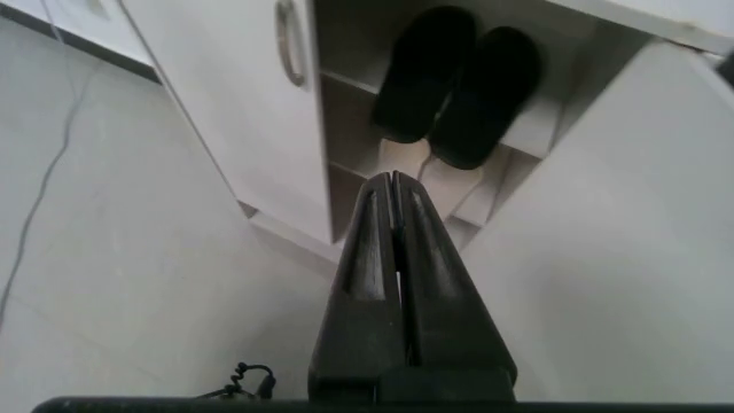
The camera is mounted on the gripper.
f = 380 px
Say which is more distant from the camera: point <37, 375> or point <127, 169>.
I'd go with point <127, 169>.
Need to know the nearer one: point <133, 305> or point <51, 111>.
That's point <133, 305>.
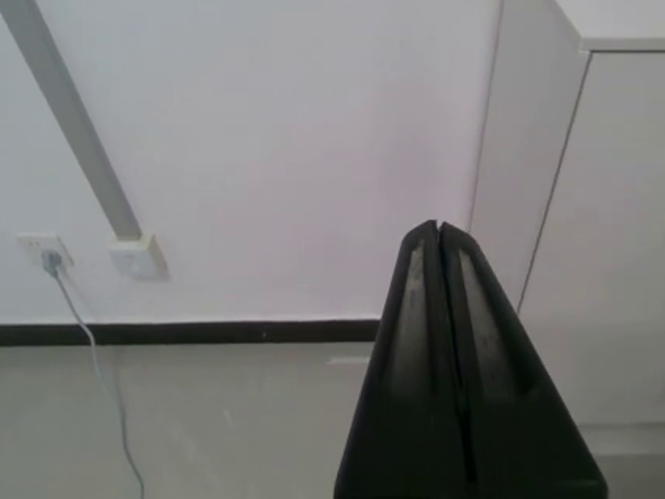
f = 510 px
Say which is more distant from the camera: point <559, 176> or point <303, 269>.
I'd go with point <303, 269>.
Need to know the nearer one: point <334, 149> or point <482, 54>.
That's point <482, 54>.
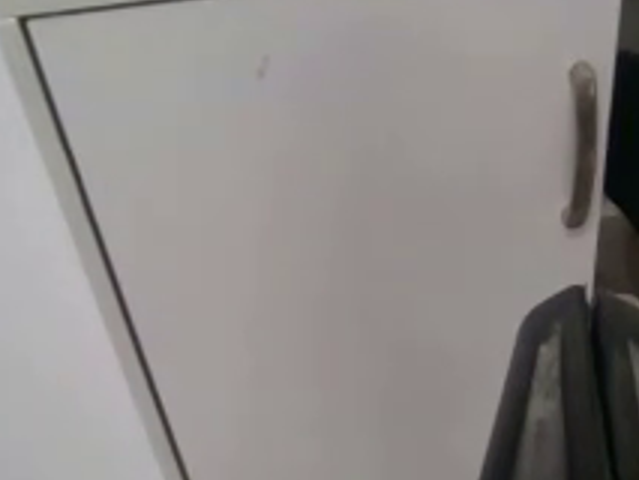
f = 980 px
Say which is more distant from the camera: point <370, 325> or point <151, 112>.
I'd go with point <370, 325>.
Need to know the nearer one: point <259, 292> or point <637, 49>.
That's point <259, 292>.
